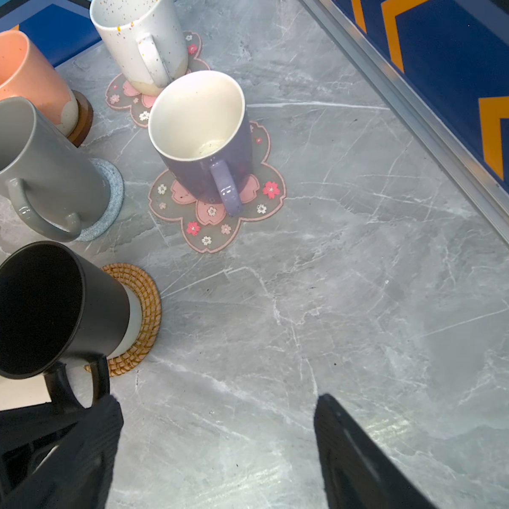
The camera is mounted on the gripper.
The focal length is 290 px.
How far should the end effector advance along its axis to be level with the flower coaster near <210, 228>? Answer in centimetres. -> 21.9 centimetres.
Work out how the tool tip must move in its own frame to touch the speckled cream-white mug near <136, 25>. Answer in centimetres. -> Left 7.7 centimetres / up 14.4 centimetres / forward 29.6 centimetres.
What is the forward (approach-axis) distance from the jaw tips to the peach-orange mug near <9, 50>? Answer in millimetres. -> 351 millimetres.
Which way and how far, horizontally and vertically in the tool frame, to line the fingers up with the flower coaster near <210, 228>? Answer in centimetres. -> Left 0.3 centimetres / down 3.4 centimetres.
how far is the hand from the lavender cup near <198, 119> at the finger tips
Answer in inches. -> 10.4 inches.
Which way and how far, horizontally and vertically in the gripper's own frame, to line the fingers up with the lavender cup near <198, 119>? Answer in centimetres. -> Left 1.4 centimetres / up 6.4 centimetres.
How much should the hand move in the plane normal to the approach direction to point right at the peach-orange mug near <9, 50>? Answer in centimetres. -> Left 24.6 centimetres / up 13.0 centimetres.
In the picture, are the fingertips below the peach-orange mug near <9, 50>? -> Yes.
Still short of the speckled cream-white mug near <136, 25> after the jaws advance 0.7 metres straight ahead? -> No.
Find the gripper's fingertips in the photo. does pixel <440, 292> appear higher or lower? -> Higher.
